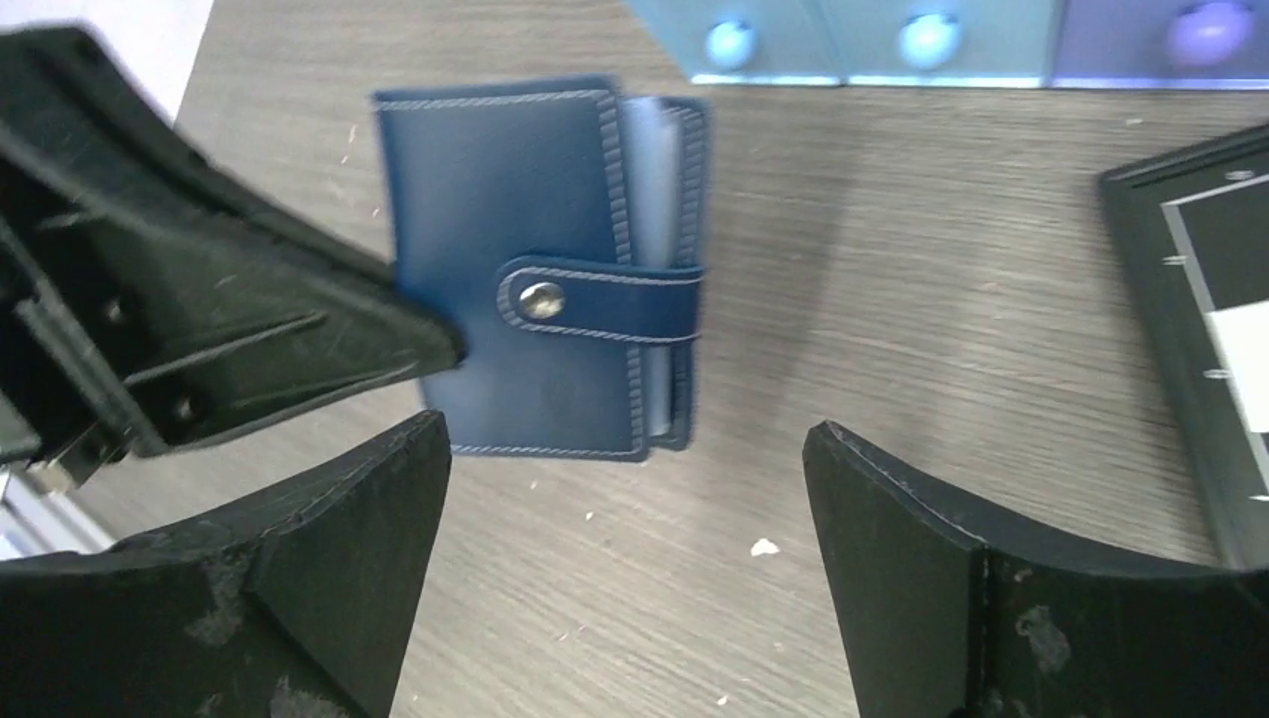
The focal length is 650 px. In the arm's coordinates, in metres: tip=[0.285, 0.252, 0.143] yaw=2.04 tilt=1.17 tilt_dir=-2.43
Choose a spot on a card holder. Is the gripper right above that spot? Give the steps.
Card holder: at (548, 220)
Spot straight below the gripper: (787, 466)
Error right in the picture: about -0.015 m
Error up in the picture: about 0.052 m
Picture right, in the arm's axes = (cos(yaw), sin(yaw)) = (cos(2.04), sin(2.04)) = (-0.452, 0.892)
Picture up, in the arm's axes = (-sin(yaw), cos(yaw)) = (-0.892, -0.452)
Move = error right * picture right + error up * picture up = -0.015 * (-0.452, 0.892) + 0.052 * (-0.892, -0.452) = (-0.040, -0.037) m
Goal = tip + move = (0.285, 0.252) + (-0.040, -0.037) = (0.245, 0.215) m
Length of the move = sqrt((-0.040)^2 + (-0.037)^2) = 0.054 m
Lined up (within 0.02 m)? 0.054 >= 0.02, so no
